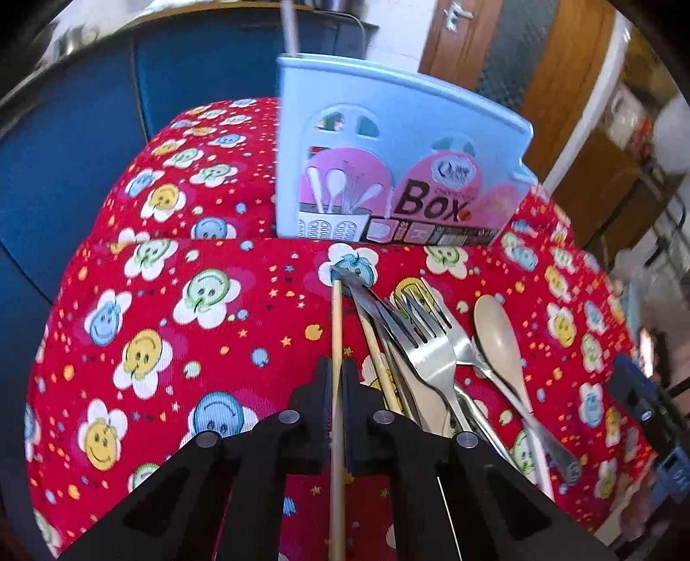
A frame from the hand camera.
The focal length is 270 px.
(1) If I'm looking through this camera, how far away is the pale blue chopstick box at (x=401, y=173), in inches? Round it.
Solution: 5 inches
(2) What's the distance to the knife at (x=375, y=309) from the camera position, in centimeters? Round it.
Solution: 14 centimeters
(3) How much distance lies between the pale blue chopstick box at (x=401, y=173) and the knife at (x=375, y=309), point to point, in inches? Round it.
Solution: 3 inches
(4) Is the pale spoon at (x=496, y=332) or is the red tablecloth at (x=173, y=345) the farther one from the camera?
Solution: The pale spoon
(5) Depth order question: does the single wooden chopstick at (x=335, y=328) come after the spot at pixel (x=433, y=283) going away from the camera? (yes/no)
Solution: No
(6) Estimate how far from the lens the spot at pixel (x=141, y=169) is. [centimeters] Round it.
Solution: 19 centimeters
